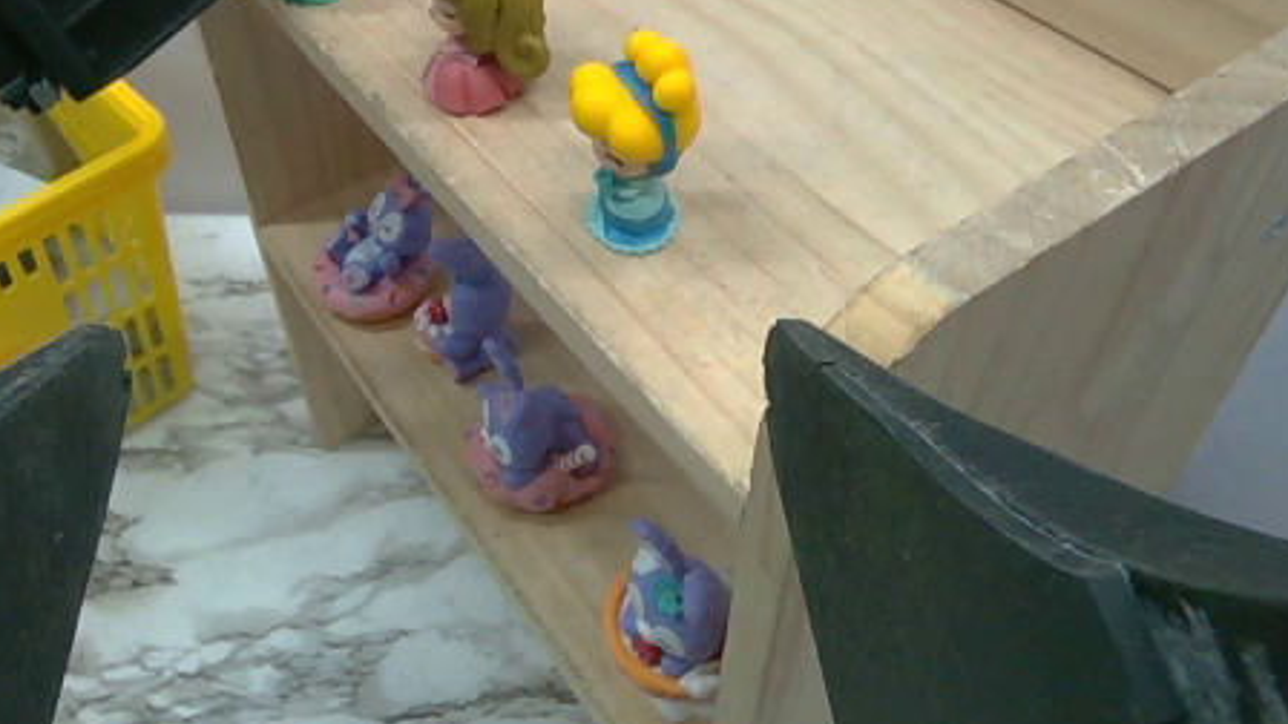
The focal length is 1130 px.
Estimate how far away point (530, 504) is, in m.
0.466
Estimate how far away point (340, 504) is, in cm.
73.7
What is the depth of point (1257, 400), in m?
0.591
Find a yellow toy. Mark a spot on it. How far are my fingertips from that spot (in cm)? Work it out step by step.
Where the fingertips would meet: pixel (438, 348), depth ≈ 14.9 cm
Yellow toy: pixel (633, 104), depth ≈ 26.2 cm
Forward = object depth - fingertip depth = 26.2 - 14.9 = 11.3 cm
Right of the fingertips ≈ 4.1 cm
Down from the fingertips ≈ -4.1 cm
Total distance = sqrt(forward^2 + right^2 + down^2) = sqrt(11.3^2 + 4.1^2 + (-4.1)^2) = 12.7 cm
